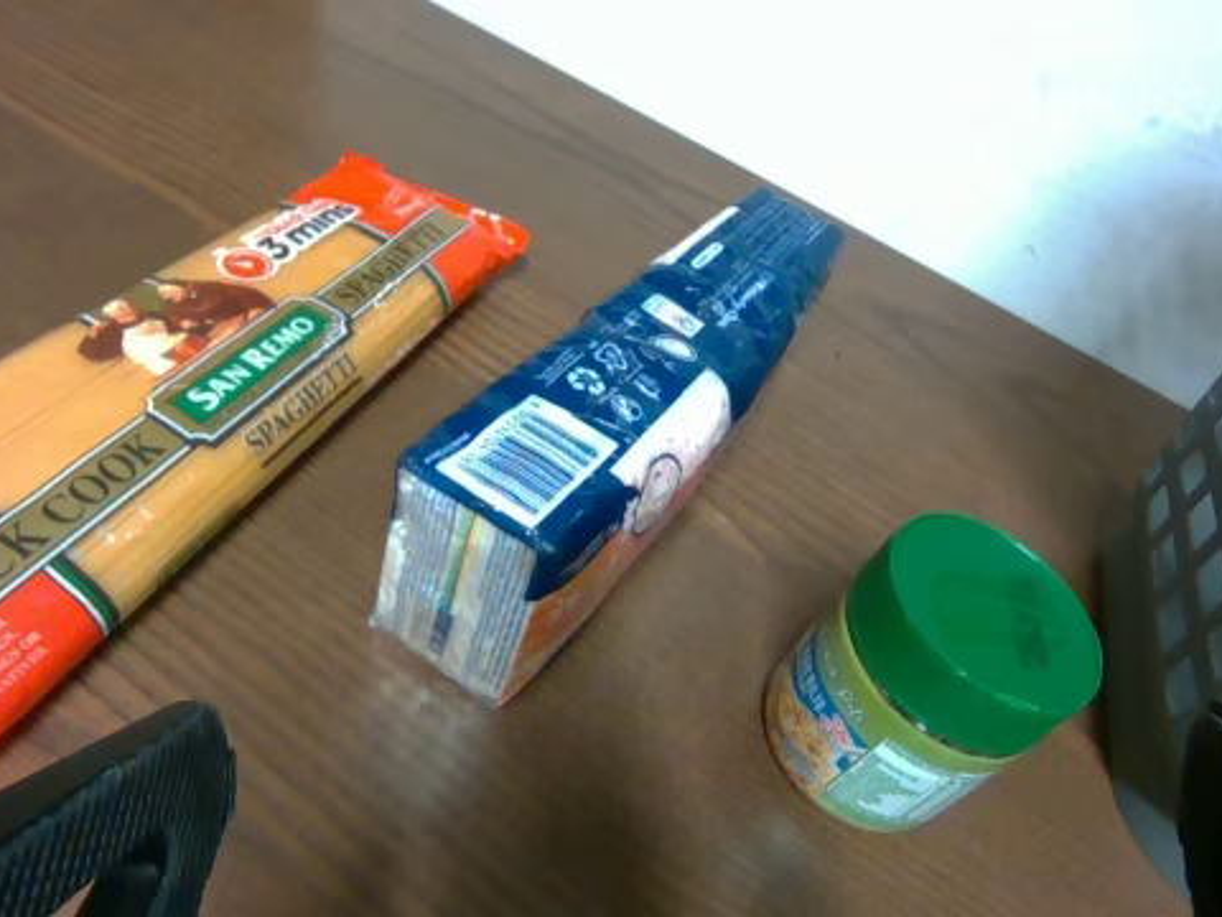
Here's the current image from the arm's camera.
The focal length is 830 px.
<question>The green-lidded jar near <925, 683> length?</question>
<answer>About 10.0 cm.</answer>
<question>Distance of the green-lidded jar near <925, 683> from the lens?</question>
<answer>About 21.5 cm.</answer>
